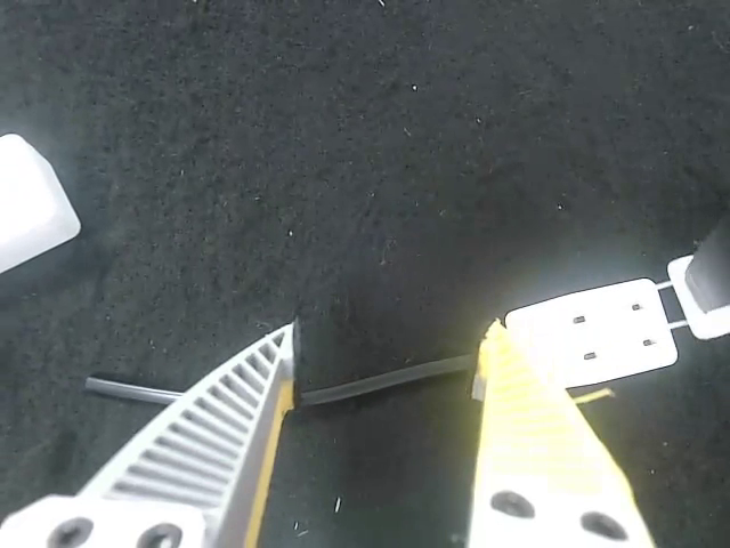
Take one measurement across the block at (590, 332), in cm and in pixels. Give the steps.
Physical size ≈ 3.0 cm
Endpoints: (580, 291), (603, 382)
Size in the image = √((603 − 580)² + (382 − 291)²) = 94 px
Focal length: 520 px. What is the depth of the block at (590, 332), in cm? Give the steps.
Depth = focal length × physical size / size in the image = 520 × 3.0 / 94 = 16.6 cm
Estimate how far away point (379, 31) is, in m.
0.219
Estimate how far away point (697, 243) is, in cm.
21.2
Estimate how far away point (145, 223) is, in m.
0.176
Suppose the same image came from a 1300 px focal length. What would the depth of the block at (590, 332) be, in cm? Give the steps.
Depth = focal length × physical size / size in the image = 1300 × 3.0 / 94 = 41.5 cm
